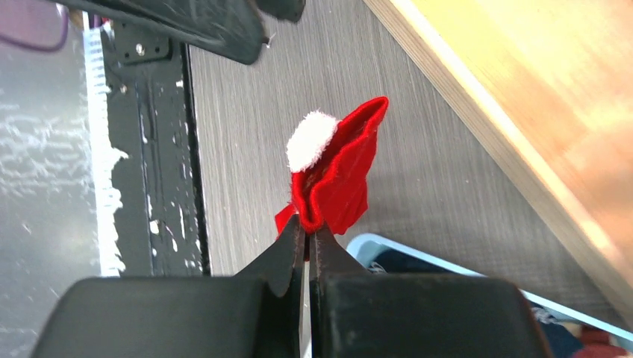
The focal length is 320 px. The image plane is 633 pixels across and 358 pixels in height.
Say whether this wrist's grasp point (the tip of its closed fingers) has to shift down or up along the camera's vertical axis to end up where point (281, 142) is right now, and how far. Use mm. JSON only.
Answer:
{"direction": "up", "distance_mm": 65}

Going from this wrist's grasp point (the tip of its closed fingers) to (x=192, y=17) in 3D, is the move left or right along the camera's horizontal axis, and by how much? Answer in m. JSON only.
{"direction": "left", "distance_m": 0.034}

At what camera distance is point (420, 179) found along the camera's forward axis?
0.363 metres

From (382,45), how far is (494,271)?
0.932 ft

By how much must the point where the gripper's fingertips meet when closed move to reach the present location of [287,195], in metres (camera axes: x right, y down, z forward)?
(-0.027, -0.003, 0.227)

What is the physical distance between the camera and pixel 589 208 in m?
0.339

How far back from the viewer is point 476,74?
1.179ft

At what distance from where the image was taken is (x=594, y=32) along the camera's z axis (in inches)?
13.76

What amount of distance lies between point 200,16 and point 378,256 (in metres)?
0.302

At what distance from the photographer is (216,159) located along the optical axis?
1.271ft

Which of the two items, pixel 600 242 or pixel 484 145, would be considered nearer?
pixel 600 242

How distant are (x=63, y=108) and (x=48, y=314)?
0.847ft

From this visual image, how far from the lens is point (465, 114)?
13.61 inches

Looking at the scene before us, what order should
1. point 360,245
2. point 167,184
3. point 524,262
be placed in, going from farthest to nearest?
point 167,184 → point 524,262 → point 360,245

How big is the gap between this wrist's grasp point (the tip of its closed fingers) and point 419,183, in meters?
0.247

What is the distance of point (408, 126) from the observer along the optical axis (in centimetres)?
36.8

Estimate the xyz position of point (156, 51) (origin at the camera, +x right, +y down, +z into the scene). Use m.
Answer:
(-0.193, -0.163, 0.395)

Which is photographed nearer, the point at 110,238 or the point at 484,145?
the point at 484,145

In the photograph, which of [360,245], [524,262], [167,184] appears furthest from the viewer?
[167,184]

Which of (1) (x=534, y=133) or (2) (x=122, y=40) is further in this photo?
(2) (x=122, y=40)

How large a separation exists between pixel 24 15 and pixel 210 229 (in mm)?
382

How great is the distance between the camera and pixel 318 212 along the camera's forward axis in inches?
4.86

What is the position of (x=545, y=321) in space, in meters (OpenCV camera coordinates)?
(0.219, 0.131, 0.301)

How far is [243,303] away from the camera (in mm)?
33

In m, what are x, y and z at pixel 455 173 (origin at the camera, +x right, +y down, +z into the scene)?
(0.160, -0.011, 0.360)

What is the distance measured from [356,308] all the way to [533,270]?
399 millimetres

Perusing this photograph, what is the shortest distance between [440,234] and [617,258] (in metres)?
0.151
